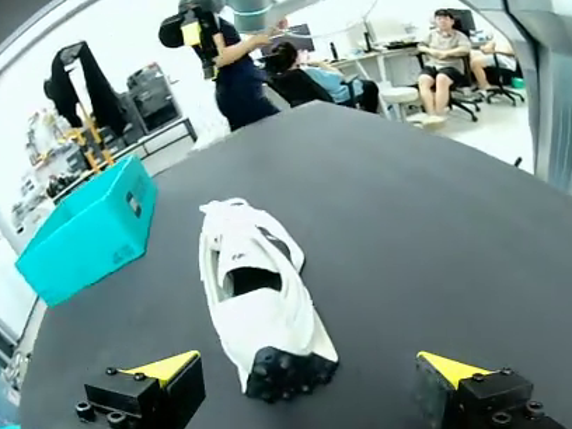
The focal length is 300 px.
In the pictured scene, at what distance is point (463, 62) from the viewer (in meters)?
2.31

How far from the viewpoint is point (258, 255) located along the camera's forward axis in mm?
273

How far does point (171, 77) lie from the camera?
263.2 centimetres

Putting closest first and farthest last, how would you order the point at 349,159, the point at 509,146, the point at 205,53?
1. the point at 205,53
2. the point at 349,159
3. the point at 509,146

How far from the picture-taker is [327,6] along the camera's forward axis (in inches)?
110.66

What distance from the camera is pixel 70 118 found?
1.83 metres

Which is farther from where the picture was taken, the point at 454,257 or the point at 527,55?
the point at 527,55

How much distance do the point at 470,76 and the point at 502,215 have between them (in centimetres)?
297.8

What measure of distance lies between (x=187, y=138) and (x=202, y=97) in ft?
1.52

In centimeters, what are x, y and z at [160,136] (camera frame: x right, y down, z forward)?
(-133.0, -84.2, 287.5)

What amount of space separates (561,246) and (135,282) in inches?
25.25

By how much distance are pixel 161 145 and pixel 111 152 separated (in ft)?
1.95

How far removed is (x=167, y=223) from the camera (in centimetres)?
61.0

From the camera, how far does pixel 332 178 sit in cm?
53.3

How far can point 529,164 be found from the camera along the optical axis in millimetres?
1603

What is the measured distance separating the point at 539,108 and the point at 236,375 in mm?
888

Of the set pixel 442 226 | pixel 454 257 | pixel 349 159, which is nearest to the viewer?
pixel 454 257

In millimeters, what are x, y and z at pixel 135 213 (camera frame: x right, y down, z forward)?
(-322, -8, 576)

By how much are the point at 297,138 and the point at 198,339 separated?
61.9 centimetres

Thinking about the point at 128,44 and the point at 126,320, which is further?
the point at 128,44

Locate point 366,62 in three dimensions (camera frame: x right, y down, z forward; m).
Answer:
(0.832, -1.679, 2.844)

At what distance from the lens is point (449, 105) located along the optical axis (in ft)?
8.08

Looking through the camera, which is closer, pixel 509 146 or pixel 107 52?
pixel 509 146
